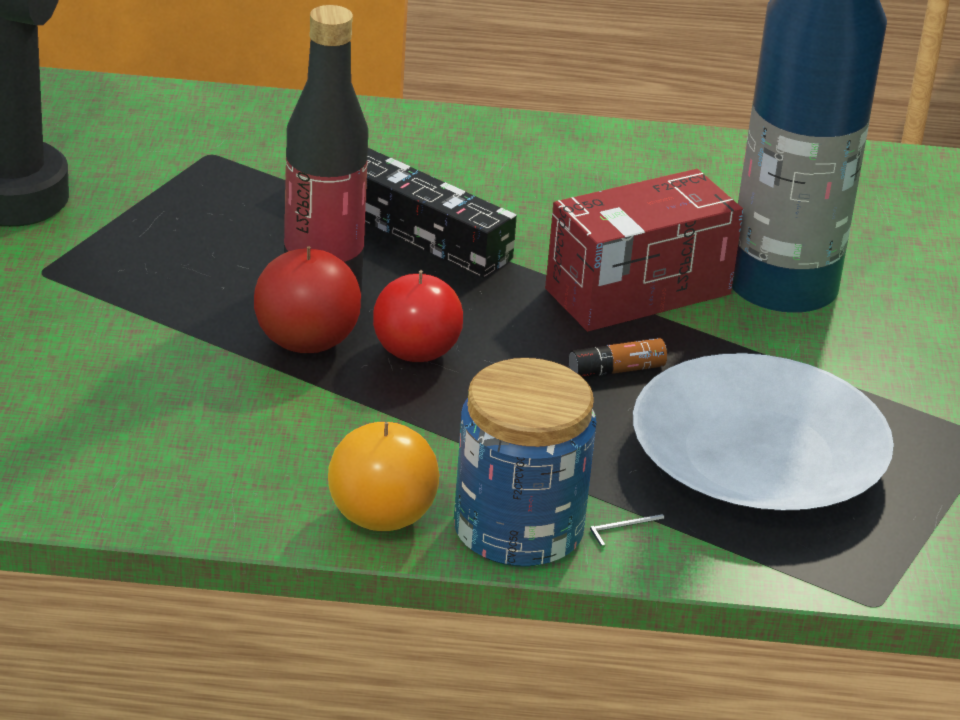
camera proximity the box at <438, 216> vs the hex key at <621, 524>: the hex key
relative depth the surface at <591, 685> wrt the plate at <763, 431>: 0.85 m
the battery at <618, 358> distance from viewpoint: 1.75 m
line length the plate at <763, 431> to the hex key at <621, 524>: 0.15 m
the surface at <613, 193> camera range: 1.82 m
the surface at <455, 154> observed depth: 2.01 m
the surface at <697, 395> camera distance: 1.72 m
